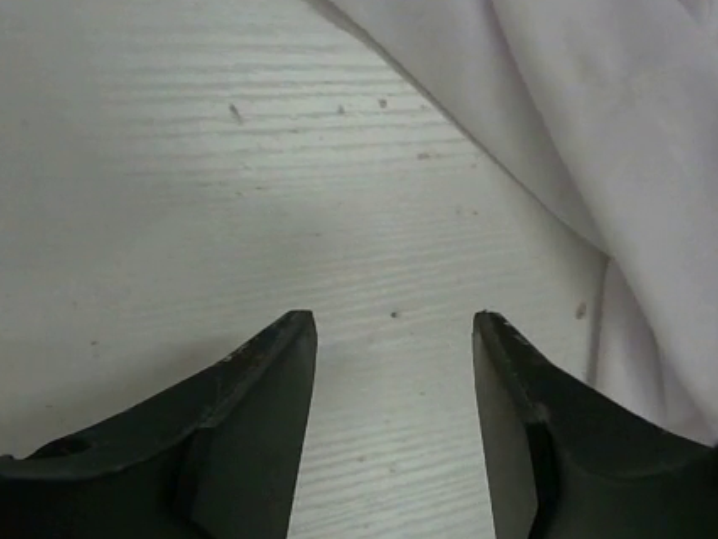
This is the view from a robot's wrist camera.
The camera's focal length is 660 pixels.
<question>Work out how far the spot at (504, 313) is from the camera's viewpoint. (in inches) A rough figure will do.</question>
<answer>Roughly 8 inches</answer>
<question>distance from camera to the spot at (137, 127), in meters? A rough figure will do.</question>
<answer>Roughly 0.17 meters</answer>
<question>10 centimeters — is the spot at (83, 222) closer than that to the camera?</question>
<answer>No</answer>
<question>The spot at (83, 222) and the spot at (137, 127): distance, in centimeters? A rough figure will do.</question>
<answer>Roughly 3 centimeters</answer>
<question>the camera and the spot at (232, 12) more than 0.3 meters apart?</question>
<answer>No</answer>
